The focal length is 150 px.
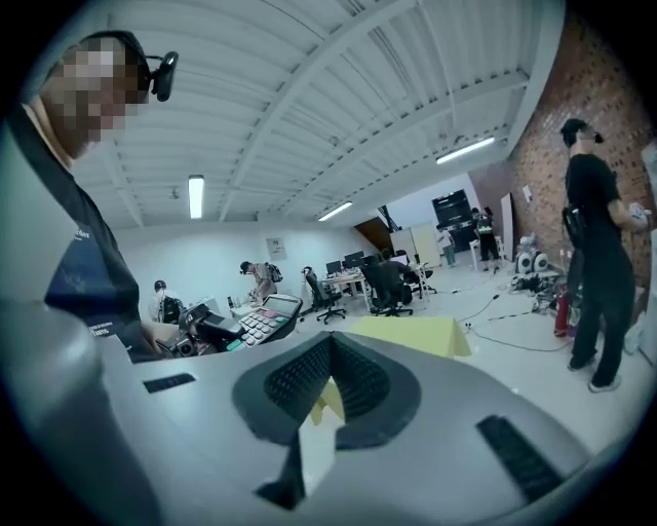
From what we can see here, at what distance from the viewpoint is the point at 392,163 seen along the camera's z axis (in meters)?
3.142

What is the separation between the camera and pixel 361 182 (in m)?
3.899

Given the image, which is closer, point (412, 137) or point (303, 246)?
point (412, 137)

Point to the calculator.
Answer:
(261, 316)

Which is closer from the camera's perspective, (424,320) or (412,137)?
(424,320)

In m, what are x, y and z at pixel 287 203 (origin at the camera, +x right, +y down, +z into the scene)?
(-1.129, -1.528, 4.017)

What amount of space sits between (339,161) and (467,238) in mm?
8322

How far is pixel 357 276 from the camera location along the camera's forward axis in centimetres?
356.2

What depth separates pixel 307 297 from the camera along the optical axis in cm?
454.2

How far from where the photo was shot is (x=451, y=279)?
3541mm

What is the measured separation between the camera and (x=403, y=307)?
2.900 m

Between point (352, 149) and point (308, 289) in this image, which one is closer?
point (352, 149)

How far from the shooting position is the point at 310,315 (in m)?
4.123

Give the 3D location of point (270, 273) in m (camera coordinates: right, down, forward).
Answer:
(-1.305, 0.310, 3.302)

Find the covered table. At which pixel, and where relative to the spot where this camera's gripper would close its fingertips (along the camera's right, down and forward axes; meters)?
[411,334], offset (0.451, 0.352, 0.629)

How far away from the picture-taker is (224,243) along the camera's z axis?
3.383 meters

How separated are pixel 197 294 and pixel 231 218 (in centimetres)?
207.5

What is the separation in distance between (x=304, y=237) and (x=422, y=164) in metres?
3.928

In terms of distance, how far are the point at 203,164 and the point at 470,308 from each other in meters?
4.752
